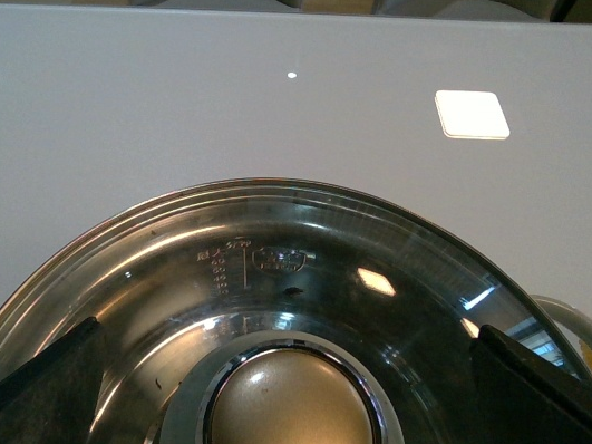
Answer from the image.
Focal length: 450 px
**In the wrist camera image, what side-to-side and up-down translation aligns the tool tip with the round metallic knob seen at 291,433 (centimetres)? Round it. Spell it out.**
Right zero centimetres; down two centimetres

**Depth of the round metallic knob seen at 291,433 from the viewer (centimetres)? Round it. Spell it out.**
Ten centimetres

